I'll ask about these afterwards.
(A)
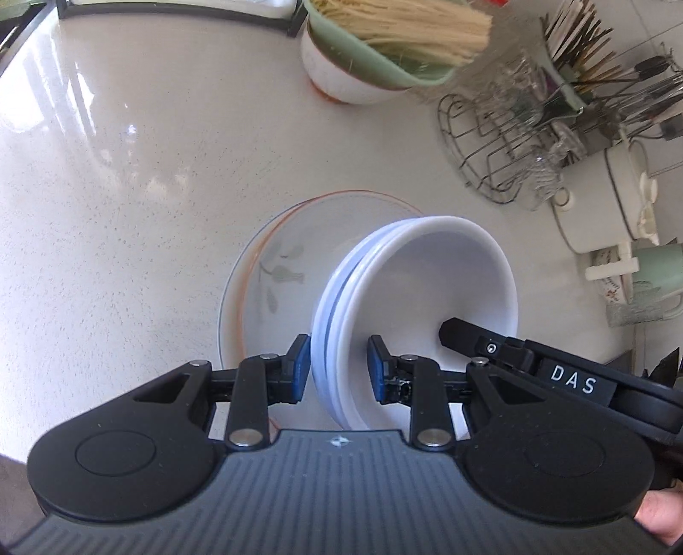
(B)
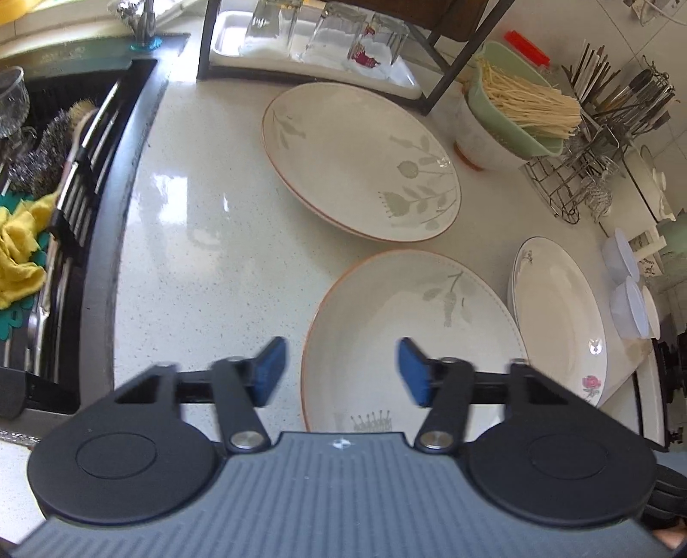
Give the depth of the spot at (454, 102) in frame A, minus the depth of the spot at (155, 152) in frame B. 161 mm
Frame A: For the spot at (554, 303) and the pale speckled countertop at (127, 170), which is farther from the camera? The spot at (554, 303)
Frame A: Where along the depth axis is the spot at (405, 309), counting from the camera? 175 mm
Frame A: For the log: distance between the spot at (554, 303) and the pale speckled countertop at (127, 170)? 548 mm
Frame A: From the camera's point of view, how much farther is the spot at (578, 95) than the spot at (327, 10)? 178 mm
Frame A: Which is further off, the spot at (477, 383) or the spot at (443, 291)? The spot at (443, 291)
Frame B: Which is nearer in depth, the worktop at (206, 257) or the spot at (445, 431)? The spot at (445, 431)
